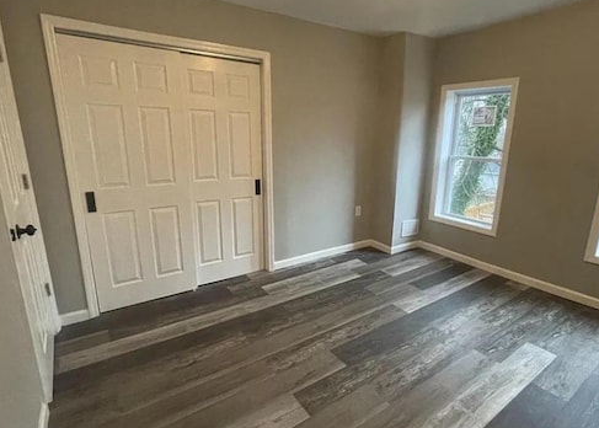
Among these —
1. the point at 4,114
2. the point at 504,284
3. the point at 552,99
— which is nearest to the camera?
the point at 4,114

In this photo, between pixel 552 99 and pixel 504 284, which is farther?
pixel 504 284

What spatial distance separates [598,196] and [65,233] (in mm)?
3749

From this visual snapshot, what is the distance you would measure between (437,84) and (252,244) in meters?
2.47

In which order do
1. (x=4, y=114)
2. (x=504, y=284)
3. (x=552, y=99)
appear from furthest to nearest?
1. (x=504, y=284)
2. (x=552, y=99)
3. (x=4, y=114)

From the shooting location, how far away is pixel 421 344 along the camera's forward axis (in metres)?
2.01

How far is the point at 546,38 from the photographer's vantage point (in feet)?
7.25

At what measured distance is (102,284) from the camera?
2.36 m

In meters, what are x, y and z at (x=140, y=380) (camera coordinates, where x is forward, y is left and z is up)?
(1.81, 0.85, -0.89)

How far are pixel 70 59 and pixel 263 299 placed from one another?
2.10 m

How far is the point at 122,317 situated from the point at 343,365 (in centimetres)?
161

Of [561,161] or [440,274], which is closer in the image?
[561,161]

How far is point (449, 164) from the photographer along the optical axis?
10.6 ft

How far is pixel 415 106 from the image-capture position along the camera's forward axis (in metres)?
3.03

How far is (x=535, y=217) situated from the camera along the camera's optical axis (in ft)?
8.35

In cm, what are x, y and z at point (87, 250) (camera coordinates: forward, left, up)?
(225, 145, -24)

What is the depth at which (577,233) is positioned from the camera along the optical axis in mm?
2321

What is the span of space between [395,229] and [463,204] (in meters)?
0.75

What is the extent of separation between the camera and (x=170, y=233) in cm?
251

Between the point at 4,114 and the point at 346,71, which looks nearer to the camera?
the point at 4,114

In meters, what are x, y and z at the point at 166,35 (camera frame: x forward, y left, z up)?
(2.11, 0.92, 1.25)

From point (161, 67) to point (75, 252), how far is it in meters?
1.41

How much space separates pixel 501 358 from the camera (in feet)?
6.14
